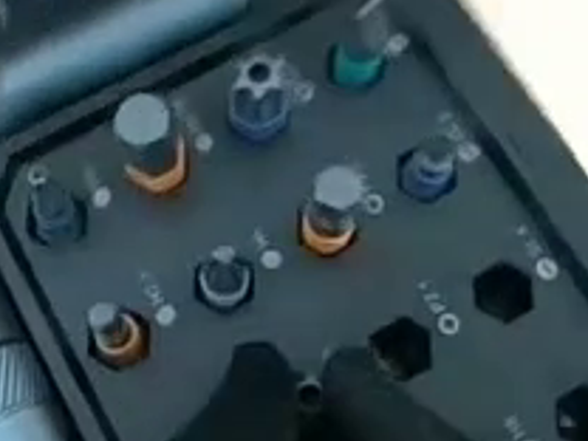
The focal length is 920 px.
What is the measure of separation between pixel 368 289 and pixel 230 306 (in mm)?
19

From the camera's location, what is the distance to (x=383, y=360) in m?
0.12

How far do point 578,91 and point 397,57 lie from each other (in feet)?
0.12

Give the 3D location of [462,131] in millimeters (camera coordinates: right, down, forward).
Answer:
(23, -12, 131)

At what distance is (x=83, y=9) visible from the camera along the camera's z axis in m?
0.13

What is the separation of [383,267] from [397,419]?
42mm

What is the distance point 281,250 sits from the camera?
124 millimetres

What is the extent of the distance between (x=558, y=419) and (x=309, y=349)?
34 mm

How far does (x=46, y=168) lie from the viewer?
12.6cm

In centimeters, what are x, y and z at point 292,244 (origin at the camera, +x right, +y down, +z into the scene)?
(-0.1, 0.3, 12.5)

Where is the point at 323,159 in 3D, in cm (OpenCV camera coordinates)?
(0.4, -0.8, 12.9)

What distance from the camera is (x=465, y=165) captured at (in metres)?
0.13

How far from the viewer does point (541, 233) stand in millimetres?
128

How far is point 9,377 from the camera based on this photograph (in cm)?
11.5

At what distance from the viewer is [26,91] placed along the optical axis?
0.13 meters

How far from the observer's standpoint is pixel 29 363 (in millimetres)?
117
